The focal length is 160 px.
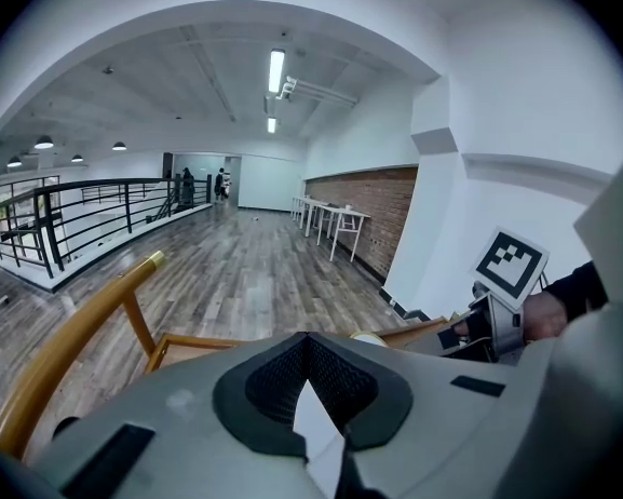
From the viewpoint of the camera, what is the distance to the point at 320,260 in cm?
237.6

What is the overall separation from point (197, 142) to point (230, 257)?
482.9 cm

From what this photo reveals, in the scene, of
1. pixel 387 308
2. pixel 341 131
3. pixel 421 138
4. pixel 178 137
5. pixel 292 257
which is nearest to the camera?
pixel 421 138

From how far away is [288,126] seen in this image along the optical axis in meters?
4.58

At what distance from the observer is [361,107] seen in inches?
89.09

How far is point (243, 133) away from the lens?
14.412 feet

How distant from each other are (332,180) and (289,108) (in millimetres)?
2242

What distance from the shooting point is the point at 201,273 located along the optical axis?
150.9 centimetres

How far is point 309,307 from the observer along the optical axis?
136.0cm

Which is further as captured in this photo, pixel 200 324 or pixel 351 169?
pixel 351 169

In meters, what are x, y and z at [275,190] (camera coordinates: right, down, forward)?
(-1.200, -2.015, 5.333)

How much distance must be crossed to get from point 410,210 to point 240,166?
17.248 feet

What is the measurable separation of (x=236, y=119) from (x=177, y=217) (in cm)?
360.8

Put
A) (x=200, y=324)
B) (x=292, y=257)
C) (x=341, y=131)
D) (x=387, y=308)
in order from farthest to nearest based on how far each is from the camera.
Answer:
(x=341, y=131), (x=292, y=257), (x=387, y=308), (x=200, y=324)

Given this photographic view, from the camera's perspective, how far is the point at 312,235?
365.6 cm

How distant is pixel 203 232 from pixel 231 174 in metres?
3.02

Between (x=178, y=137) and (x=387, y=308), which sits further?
(x=178, y=137)

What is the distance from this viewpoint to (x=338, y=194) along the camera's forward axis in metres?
3.36

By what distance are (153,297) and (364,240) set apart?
2611mm

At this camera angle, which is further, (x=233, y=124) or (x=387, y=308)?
(x=233, y=124)

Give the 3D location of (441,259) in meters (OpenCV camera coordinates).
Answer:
(1.082, 0.080, 1.176)

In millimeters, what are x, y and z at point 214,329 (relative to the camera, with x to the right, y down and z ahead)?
(-650, 543, 929)

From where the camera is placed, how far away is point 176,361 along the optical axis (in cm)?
16.7
